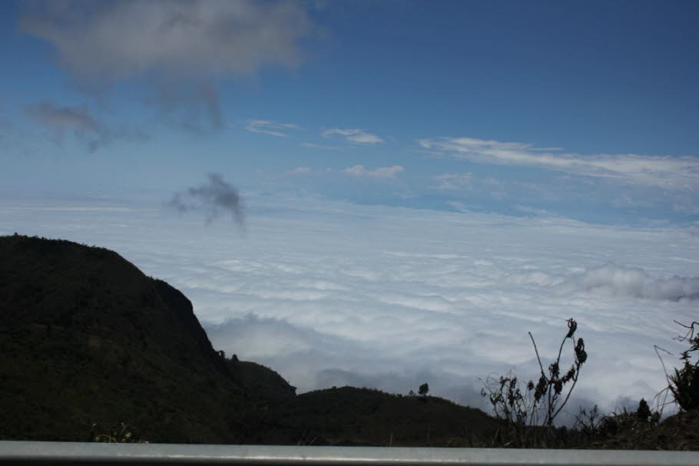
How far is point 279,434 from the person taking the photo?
4353cm

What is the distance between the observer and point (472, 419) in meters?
42.7

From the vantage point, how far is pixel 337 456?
220 centimetres

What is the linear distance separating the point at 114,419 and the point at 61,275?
3756 cm

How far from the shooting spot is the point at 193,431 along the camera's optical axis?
113 feet

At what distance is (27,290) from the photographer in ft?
183

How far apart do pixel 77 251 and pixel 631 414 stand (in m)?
69.8

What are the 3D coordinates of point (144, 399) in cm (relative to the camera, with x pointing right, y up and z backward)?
(-1386, -1124, -3531)

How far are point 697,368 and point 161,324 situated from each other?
65.3m

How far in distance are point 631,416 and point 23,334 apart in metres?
38.8

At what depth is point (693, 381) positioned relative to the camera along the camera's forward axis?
6.36 m

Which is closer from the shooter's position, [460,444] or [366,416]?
[460,444]

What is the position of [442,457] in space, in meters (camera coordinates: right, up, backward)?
(0.39, -0.94, -2.19)

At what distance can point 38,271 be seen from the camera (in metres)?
59.9

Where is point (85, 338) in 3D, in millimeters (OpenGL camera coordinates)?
(-20509, -8240, -40688)

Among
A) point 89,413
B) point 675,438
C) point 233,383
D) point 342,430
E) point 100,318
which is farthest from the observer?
point 233,383

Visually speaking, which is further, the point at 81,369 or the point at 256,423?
the point at 256,423

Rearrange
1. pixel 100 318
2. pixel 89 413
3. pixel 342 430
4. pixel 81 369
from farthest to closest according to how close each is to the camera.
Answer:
pixel 100 318, pixel 342 430, pixel 81 369, pixel 89 413

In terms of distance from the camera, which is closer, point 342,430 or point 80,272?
point 342,430

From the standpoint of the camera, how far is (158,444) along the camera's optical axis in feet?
7.24

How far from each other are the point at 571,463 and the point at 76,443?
206cm

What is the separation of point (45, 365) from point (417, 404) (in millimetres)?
31890

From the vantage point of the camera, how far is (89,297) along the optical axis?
182 feet
